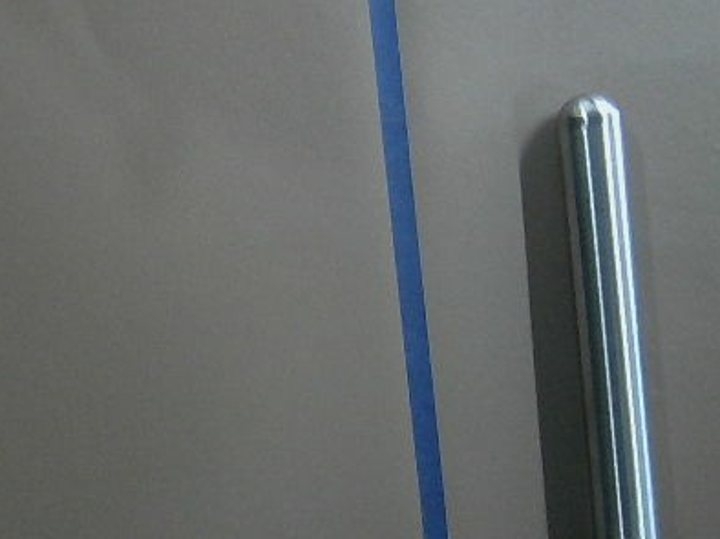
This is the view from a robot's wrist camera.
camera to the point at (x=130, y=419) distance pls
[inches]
The z-distance from the camera to the point at (x=130, y=419) is 13.3 in.
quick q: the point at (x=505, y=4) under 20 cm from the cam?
no
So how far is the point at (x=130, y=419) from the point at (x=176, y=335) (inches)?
In the real scene, the point at (x=130, y=419) and the point at (x=176, y=335) are separated by 1.5 in, point to point.
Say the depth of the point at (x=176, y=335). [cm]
From where the picture was taken, the point at (x=176, y=335) is about 33.4 cm away.
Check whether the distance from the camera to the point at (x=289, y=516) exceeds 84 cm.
no
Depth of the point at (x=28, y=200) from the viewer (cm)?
Relative to the camera, the point at (x=28, y=200) sits at a depth of 32.2 cm.
